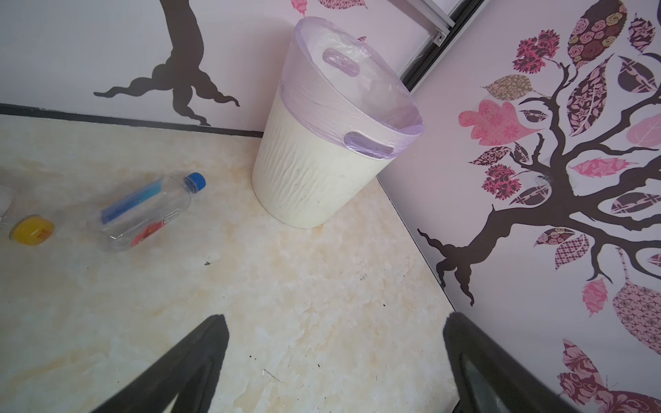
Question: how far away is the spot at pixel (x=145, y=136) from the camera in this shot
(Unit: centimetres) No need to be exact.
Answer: approx. 45 cm

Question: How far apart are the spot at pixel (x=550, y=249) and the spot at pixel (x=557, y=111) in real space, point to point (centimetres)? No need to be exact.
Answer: approx. 30 cm

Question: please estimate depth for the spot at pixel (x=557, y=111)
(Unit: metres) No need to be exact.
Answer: approx. 0.52 m

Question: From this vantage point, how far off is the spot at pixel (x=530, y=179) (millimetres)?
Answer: approx. 564 mm

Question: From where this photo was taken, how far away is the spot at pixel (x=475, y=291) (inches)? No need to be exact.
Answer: approx. 27 in

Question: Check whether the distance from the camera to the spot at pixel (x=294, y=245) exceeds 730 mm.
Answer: nope

